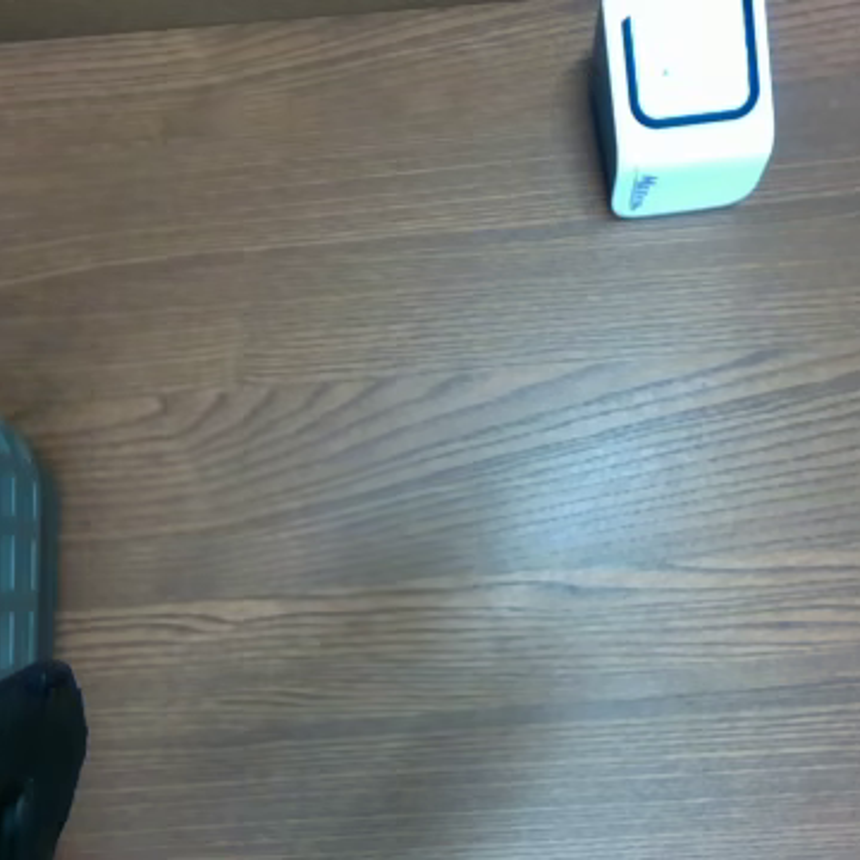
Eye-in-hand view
What's the fingertip-to-target distance if the target is the small white box scanner?
42.7 centimeters

